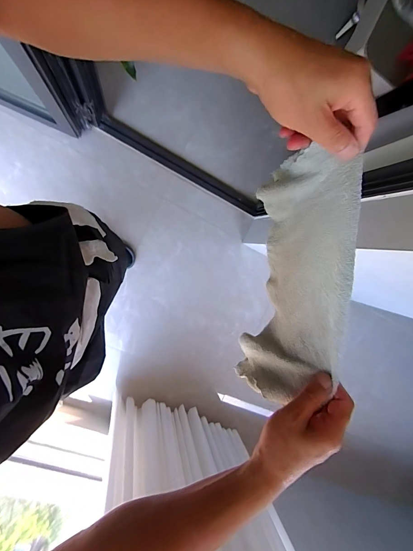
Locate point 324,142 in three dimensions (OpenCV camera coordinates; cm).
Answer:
(10.9, -12.3, 25.9)

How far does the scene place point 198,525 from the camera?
280mm

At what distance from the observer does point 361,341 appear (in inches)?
73.13

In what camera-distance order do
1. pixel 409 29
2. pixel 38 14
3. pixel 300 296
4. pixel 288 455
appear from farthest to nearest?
pixel 409 29 > pixel 300 296 > pixel 288 455 > pixel 38 14

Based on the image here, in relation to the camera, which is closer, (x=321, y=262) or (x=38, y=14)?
(x=38, y=14)

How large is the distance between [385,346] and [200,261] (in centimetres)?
138.5

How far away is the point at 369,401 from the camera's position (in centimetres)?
192.4

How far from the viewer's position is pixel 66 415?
1439 millimetres

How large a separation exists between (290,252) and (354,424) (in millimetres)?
2170

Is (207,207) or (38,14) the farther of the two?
(207,207)

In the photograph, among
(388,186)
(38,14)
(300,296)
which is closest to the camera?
(38,14)

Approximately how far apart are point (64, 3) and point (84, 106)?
1.017m

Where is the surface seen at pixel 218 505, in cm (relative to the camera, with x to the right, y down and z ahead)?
(1.3, 23.6, 28.9)

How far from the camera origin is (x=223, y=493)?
296mm

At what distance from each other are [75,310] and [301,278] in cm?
27.8

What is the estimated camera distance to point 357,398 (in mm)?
1864

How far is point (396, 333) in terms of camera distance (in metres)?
1.842

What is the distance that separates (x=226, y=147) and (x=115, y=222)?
2.252 ft

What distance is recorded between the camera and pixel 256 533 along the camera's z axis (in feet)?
3.984

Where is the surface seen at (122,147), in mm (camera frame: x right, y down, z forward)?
(-398, -606, 1324)

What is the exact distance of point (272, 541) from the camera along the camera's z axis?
113.9 centimetres

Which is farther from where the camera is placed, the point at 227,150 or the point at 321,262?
the point at 227,150

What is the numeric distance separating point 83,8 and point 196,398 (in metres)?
1.656
